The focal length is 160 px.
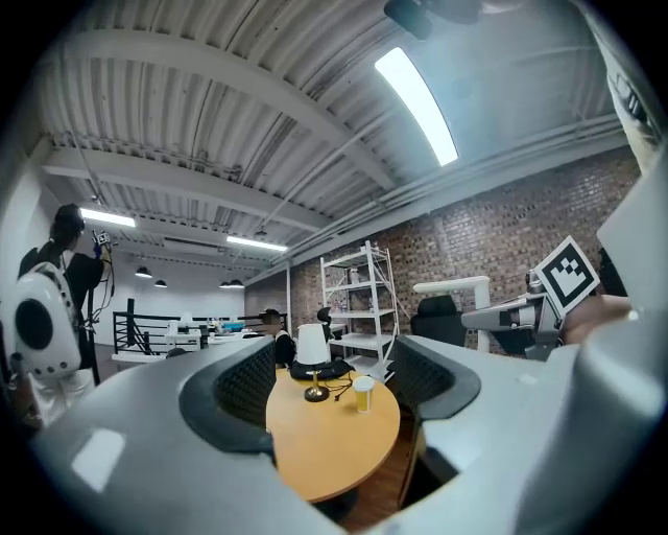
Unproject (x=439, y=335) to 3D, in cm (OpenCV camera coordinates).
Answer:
(86.5, 60.6, 111.5)

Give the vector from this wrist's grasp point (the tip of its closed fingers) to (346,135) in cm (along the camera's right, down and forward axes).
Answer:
(7.9, -125.9, 112.3)

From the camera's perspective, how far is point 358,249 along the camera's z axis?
9.624 ft

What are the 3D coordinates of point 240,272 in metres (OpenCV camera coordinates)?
(-3.443, 0.299, 5.125)

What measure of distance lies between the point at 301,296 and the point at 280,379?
3.22 metres

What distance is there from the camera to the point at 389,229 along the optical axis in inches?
98.03

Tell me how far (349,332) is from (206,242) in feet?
12.07

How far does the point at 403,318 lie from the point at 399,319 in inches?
2.62

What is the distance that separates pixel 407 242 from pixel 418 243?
0.17 meters

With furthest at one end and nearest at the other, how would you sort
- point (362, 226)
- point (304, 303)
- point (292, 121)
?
point (304, 303) → point (362, 226) → point (292, 121)

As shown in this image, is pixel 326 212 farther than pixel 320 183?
Yes

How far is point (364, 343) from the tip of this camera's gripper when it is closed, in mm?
2169

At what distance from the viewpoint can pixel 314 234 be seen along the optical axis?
301.8cm

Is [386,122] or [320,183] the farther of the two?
[320,183]

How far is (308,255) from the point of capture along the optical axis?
397.8 cm

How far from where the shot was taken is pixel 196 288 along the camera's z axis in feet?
12.89

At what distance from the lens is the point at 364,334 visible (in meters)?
2.46

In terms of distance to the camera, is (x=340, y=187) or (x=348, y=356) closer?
(x=340, y=187)

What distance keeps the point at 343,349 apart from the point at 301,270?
2.30m

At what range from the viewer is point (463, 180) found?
169.2 centimetres

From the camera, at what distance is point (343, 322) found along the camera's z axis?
2.94 metres

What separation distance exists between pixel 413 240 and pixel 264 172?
2.32 meters

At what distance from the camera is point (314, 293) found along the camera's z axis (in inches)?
143.66

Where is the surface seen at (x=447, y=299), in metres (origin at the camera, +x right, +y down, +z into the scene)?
(0.942, 0.304, 1.166)

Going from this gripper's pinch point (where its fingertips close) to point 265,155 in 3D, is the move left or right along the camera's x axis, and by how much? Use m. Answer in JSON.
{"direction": "left", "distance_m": 0.859}

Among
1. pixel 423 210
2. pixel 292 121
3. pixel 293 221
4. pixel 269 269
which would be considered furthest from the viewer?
pixel 269 269

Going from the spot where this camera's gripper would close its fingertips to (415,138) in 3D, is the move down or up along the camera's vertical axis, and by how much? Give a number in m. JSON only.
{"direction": "up", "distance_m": 1.521}
